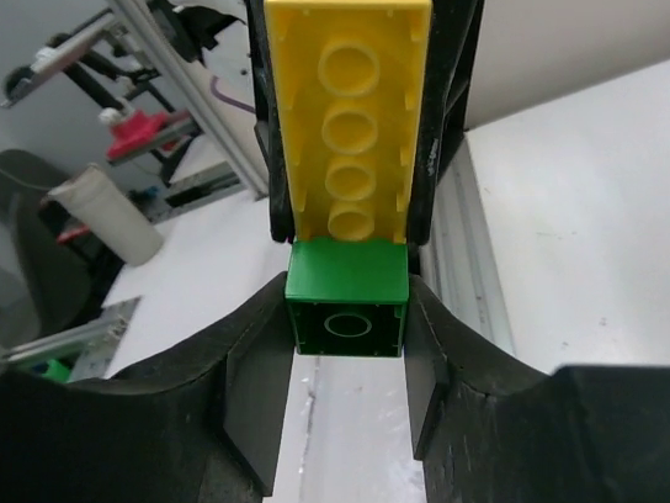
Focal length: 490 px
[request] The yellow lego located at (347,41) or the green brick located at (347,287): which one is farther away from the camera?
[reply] The green brick.
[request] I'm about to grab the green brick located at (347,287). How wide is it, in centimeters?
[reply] 3.1 cm.
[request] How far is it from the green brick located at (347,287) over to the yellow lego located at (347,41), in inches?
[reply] 2.4 in.
